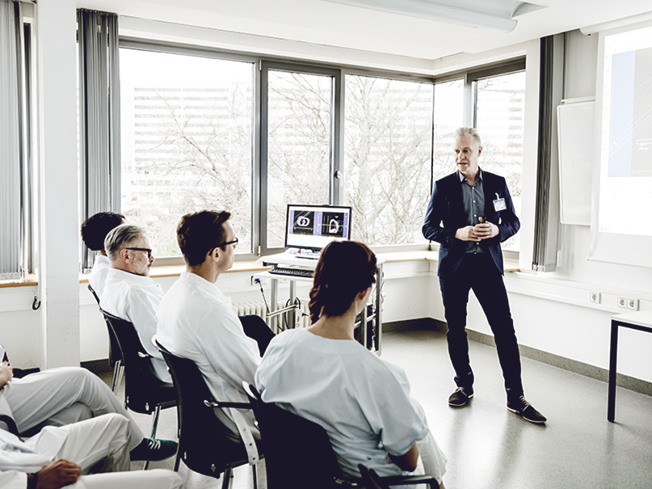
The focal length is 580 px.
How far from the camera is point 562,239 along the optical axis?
464cm

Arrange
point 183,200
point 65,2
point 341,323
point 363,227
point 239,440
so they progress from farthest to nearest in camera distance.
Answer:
point 363,227, point 183,200, point 65,2, point 239,440, point 341,323

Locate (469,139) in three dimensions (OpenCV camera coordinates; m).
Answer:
(0.89, -0.66, 3.68)

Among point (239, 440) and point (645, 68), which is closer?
point (239, 440)

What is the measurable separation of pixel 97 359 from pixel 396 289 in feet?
9.24

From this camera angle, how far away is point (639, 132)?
394cm

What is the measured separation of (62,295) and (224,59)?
241 centimetres

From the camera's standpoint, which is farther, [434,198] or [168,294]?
[434,198]

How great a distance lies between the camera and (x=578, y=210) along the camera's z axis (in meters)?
4.44

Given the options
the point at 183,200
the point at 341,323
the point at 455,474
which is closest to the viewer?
the point at 341,323

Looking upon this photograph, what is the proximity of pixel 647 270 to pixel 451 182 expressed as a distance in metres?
1.52

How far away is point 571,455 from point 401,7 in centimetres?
286

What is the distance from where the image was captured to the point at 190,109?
4708 mm

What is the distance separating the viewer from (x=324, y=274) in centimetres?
171

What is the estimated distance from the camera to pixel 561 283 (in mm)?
4592

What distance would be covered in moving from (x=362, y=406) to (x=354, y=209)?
4.27 m

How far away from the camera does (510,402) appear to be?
3.71 metres

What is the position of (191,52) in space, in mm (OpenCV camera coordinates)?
(-1104, -1573, 4682)

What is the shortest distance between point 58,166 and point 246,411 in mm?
2213

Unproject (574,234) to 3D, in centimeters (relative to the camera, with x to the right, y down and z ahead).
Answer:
(190, -7, 458)

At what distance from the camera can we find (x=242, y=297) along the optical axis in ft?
15.9

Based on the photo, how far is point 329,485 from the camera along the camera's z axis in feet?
5.04

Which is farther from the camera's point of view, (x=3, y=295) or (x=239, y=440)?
(x=3, y=295)
